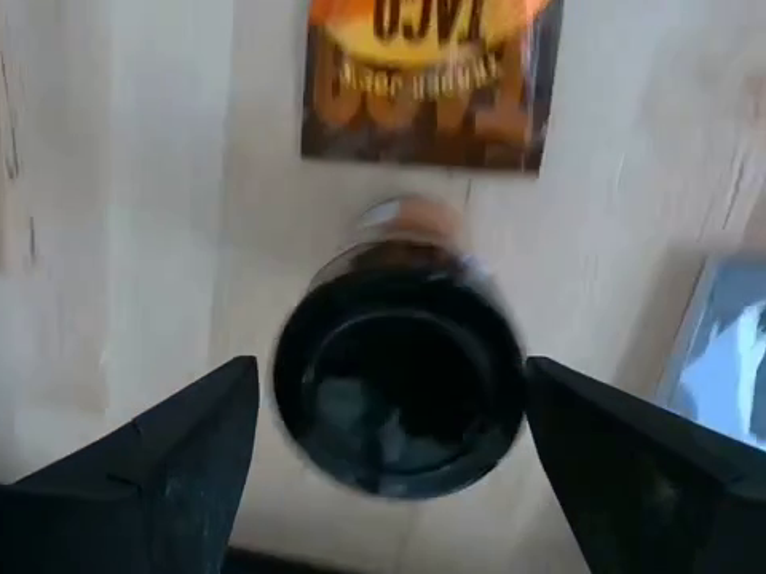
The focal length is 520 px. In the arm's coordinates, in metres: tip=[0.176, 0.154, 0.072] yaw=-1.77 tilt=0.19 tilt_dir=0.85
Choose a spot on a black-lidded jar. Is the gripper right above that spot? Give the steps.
Black-lidded jar: pixel (401, 356)
Spot straight below the gripper: (392, 379)
Gap right in the image ≈ 0.001 m
Gap up in the image ≈ 0.008 m
Image right, in the arm's axes = (cos(yaw), sin(yaw)) = (cos(-1.77), sin(-1.77)) = (-0.198, -0.980)
Image up, in the arm's axes = (-sin(yaw), cos(yaw)) = (0.980, -0.198)
Move = gap right × image right + gap up × image up = 0.001 × (-0.198, -0.980) + 0.008 × (0.980, -0.198) = (0.008, -0.003) m
Goal = tip + move = (0.176, 0.154) + (0.008, -0.003) = (0.184, 0.151) m
Length of the move = √(0.008² + (-0.003)²) = 0.009 m
Lined up (within 0.02 m)? 0.009 < 0.02, so yes
